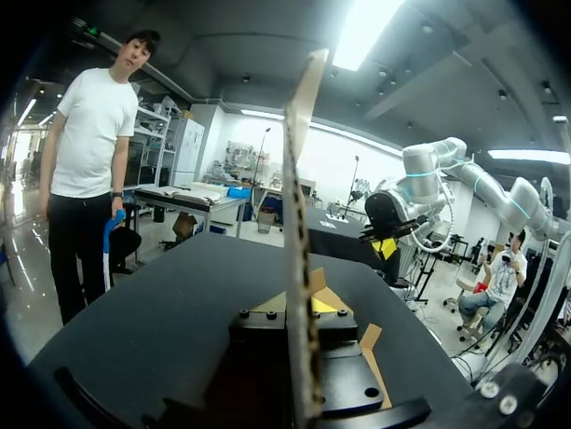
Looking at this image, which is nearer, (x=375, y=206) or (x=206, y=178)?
(x=375, y=206)

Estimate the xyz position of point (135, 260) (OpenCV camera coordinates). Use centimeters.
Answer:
(-138.4, 40.0, 137.8)

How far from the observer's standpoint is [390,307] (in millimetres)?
429

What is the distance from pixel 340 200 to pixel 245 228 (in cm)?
246.0

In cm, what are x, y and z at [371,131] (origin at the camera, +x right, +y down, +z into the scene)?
(202.8, -202.9, 409.2)

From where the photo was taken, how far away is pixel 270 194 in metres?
4.414

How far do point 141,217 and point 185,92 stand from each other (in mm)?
2760

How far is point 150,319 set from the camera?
236mm

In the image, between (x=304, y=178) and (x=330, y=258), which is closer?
(x=330, y=258)

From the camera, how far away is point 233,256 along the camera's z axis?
568mm

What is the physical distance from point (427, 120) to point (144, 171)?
5.782m

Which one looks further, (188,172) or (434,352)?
(188,172)

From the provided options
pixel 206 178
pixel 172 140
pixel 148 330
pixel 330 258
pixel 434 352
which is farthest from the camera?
pixel 206 178

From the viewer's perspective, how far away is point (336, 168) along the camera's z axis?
463.9cm

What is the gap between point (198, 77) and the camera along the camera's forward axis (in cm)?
306.0

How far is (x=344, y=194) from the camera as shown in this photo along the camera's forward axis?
4.705 metres

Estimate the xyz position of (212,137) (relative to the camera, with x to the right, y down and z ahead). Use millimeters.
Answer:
(-1752, -1860, 4248)

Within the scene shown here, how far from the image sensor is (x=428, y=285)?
2342 millimetres

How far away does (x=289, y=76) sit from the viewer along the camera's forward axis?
3452 mm

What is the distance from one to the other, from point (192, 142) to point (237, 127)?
1.465m

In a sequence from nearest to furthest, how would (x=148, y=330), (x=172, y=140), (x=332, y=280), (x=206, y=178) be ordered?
(x=148, y=330) → (x=332, y=280) → (x=172, y=140) → (x=206, y=178)

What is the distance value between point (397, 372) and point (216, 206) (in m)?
1.402

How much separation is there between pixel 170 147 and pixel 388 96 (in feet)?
13.166
